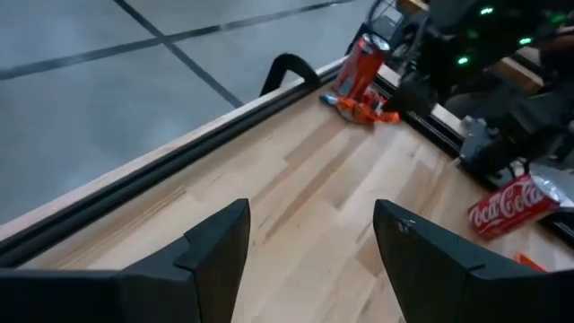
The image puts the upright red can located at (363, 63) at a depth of 54.8 centimetres.
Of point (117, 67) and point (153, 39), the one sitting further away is point (153, 39).
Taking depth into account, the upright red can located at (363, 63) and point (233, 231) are 53.4 centimetres apart.
